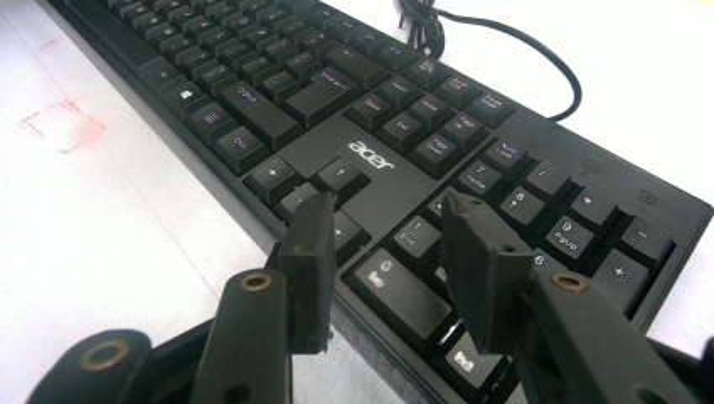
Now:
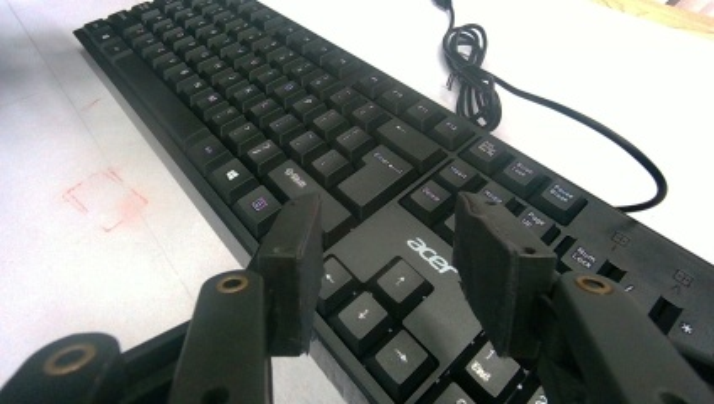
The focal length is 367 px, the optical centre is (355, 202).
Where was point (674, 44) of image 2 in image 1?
out of view
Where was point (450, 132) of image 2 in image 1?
[394, 55]
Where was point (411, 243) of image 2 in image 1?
[353, 145]
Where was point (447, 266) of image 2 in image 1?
[385, 163]
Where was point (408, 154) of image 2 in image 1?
[353, 73]
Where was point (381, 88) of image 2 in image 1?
[332, 20]
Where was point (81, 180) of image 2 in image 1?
[38, 111]
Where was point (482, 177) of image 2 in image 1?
[421, 91]
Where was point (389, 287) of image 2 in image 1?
[329, 178]
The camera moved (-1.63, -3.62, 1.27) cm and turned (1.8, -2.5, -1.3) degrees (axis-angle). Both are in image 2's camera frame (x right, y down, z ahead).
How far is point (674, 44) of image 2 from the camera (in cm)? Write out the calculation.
In image 1: out of view, so can't triangulate
Depth ≈ 27.5 cm
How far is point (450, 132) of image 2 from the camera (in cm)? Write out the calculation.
In image 1: (394, 55)
Lens distortion: small
With the camera's turn undone = (394, 55) rotated by (-1.8, 2.5, 1.3) degrees = (413, 69)
Disparity in y = 69 - 132 = -63 px
Pixels from centre = 69 - 202 = -133 px
Depth = (focal length × move down - pixels from centre × move ahead) / disparity = (367 × (-3.62) - (-133) × 1.27) / (-63) = (-1328.54 - (-168.91)) / (-63) = -1159.63 / (-63) = 18.4 cm
